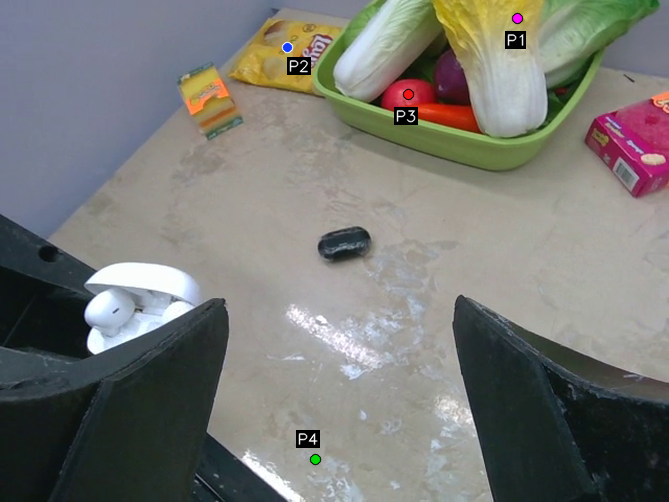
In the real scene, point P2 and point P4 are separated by 26.3 in, point to point.
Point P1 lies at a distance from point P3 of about 6.3 in.
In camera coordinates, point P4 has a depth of 16.3 in.
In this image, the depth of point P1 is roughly 15.7 in.
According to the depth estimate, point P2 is 28.9 in from the camera.
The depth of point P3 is 21.0 in.
